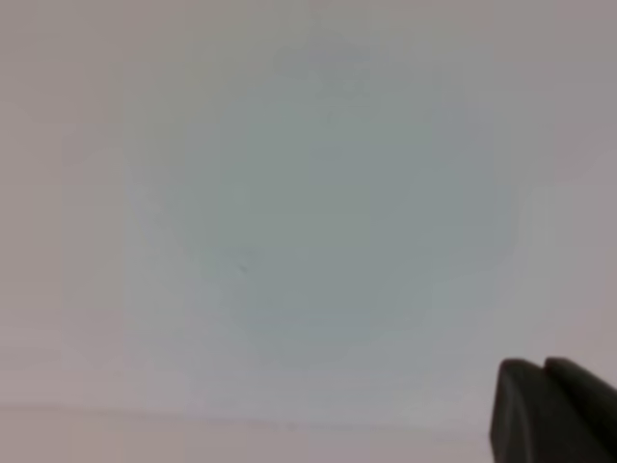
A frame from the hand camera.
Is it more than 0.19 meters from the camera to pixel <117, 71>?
yes
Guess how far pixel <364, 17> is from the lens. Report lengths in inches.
Looking through the camera, pixel <364, 17> is about 12.9 inches away.
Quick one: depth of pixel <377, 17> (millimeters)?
Pixel <377, 17> sits 329 millimeters from the camera.
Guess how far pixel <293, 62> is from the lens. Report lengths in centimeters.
The z-distance from the camera to pixel <293, 62> is 34.2 centimeters.
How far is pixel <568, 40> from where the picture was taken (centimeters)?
Along the camera's viewing axis, pixel <568, 40> is 33.0 centimeters out.
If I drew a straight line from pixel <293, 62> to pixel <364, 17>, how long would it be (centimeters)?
The distance from pixel <293, 62> to pixel <364, 17> is 4.6 centimeters.
